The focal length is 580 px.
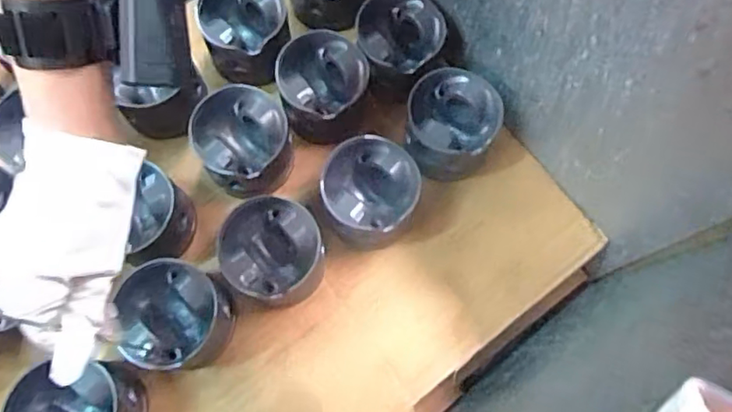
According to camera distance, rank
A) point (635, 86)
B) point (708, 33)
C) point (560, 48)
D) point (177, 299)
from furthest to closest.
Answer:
point (177, 299) → point (560, 48) → point (635, 86) → point (708, 33)

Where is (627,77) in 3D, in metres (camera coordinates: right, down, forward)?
(0.192, -0.095, 0.425)

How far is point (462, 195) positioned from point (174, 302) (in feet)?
0.969

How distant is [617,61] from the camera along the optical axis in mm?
424

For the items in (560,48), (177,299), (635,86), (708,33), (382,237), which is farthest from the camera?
(382,237)

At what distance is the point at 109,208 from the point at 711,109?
380mm

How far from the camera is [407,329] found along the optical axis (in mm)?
547

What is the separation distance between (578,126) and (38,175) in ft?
1.367

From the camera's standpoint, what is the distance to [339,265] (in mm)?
568

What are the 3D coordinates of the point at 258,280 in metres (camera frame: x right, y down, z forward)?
(-0.092, 0.064, 0.498)

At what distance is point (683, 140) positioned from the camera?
41.5cm

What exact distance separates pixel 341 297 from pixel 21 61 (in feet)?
1.120

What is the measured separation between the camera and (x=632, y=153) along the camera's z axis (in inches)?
18.54

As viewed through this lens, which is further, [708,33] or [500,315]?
[500,315]

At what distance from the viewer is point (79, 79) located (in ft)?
1.028

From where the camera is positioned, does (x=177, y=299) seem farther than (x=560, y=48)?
Yes

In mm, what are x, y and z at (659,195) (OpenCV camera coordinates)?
(240, -8, 475)

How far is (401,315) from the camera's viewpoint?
1.812 ft

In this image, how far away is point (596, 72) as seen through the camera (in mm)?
450

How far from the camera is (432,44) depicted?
1.906 ft

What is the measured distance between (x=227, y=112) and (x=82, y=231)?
25.2 cm

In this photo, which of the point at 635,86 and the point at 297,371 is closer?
the point at 635,86

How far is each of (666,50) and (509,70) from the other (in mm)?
182
